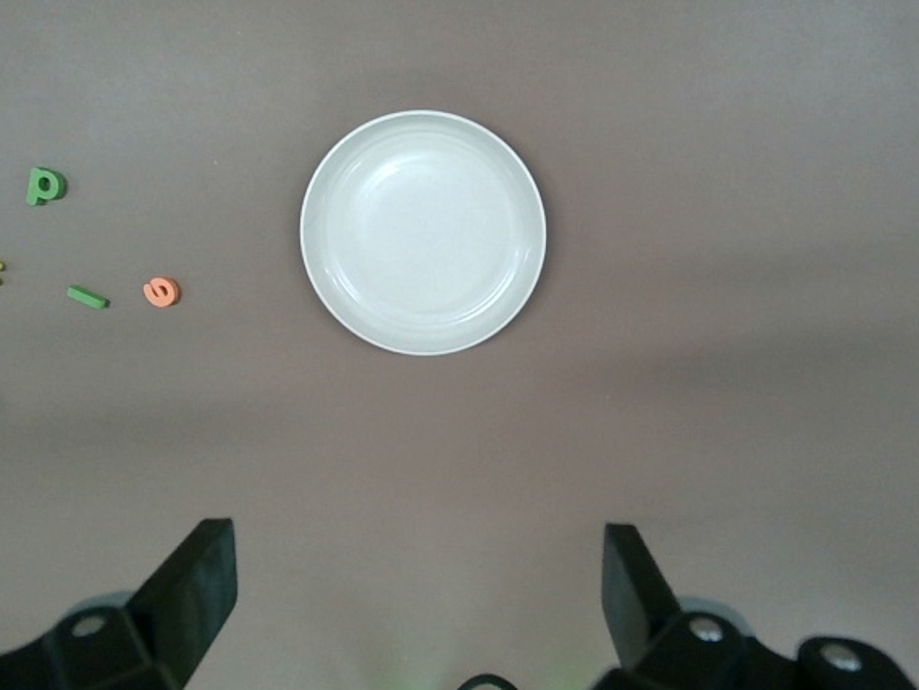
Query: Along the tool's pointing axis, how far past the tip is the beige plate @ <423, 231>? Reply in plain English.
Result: 369 millimeters more.
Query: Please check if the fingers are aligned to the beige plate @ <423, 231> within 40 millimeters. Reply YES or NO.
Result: NO
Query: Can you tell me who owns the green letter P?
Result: I can't tell who owns it just from this photo.
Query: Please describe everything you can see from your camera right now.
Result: A white plate sits on a plain greyish-brown surface, with a few small colourful pieces to its left, including a green letter P, a green stick-like piece and an orange curvy piece. A bit of something yellowish is cut off at the left edge. My dark gripper fingers show at the bottom left and bottom right, with part of a dark curved object between them at the bottom edge.
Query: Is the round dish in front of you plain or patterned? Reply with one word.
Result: Plain
